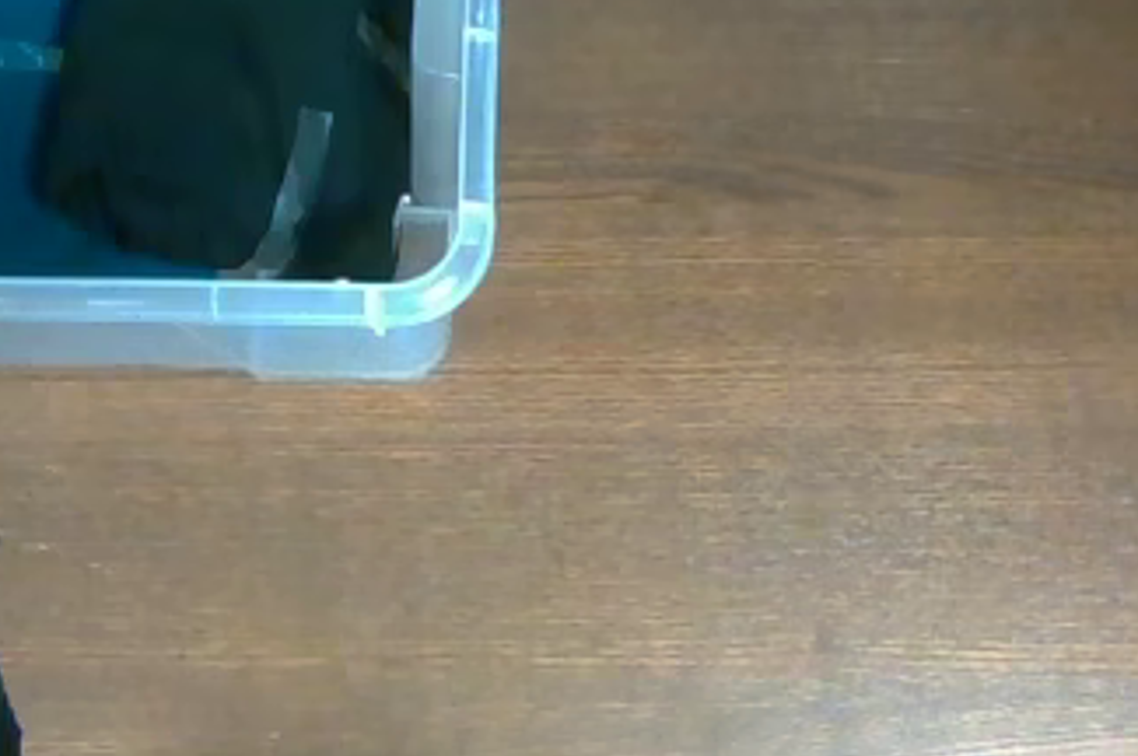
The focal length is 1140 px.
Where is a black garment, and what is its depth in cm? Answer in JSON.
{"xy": [218, 15], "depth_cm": 36.8}
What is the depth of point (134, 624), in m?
0.41
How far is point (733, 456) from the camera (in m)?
0.43
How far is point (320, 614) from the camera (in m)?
0.41
